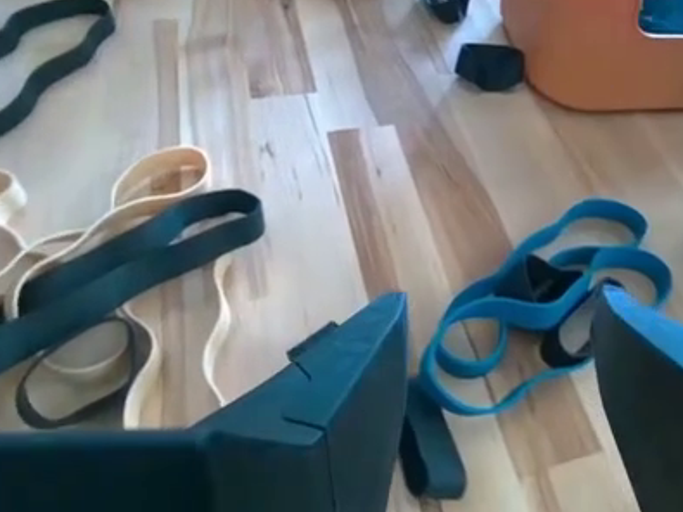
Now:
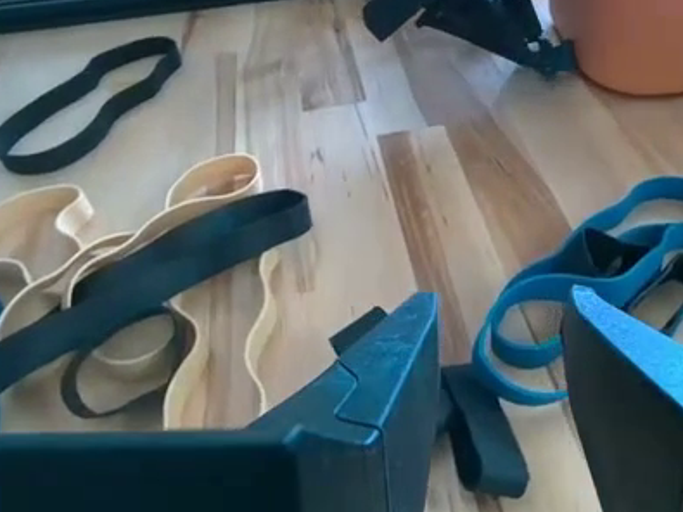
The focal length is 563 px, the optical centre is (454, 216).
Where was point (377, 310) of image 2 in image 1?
[331, 324]
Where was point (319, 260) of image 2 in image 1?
[271, 265]
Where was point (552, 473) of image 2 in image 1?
[485, 477]
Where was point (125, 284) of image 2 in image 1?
[76, 292]
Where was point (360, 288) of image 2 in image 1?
[312, 295]
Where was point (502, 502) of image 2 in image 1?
[442, 504]
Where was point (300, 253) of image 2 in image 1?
[252, 258]
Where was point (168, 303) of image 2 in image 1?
[121, 310]
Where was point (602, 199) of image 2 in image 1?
[541, 217]
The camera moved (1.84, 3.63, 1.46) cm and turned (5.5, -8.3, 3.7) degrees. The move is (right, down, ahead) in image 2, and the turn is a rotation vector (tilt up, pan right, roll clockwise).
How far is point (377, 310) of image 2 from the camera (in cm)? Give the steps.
Same point in image 1: (331, 324)
Lens distortion: small
Corrected for the turn = (331, 324) rotated by (-5.5, 8.3, -3.7) degrees = (421, 384)
Disparity in y = 384 − 310 = 74 px
Pixels from centre = 384 − 216 = 168 px
Depth = (focal length × move down − pixels from centre × move ahead) ÷ disparity = (563 × 3.63 − 168 × 1.46) ÷ 74 = (2043.69 − 245.28) ÷ 74 = 1798.41 ÷ 74 = 24.3 cm
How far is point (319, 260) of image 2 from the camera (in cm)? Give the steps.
Same point in image 1: (271, 265)
Lens distortion: small
Corrected for the turn = (271, 265) rotated by (-5.5, 8.3, -3.7) degrees = (361, 326)
Disparity in y = 326 − 260 = 66 px
Pixels from centre = 326 − 216 = 110 px
Depth = (focal length × move down − pixels from centre × move ahead) ÷ disparity = (563 × 3.63 − 110 × 1.46) ÷ 66 = (2043.69 − 160.6) ÷ 66 = 1883.09 ÷ 66 = 28.5 cm
